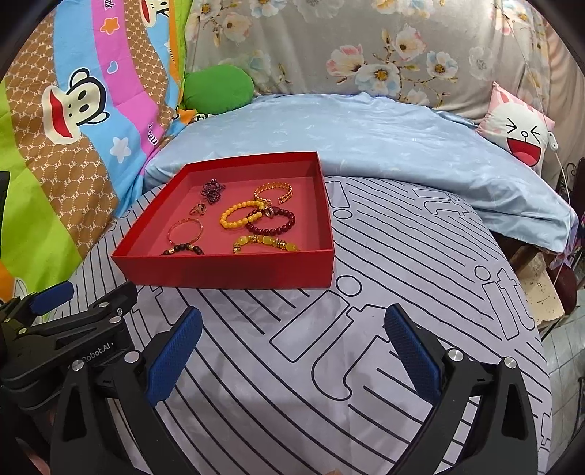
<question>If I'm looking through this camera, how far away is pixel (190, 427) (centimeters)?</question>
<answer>That's 11.9 cm.</answer>
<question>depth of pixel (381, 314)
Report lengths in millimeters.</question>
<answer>I'd say 187 mm.</answer>
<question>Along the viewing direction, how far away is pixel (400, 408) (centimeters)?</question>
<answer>12.3 cm, roughly.</answer>
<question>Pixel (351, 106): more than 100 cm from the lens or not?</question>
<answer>no</answer>
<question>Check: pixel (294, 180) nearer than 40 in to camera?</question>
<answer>yes</answer>
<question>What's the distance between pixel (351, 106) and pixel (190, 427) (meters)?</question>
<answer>The distance is about 1.004 m.</answer>
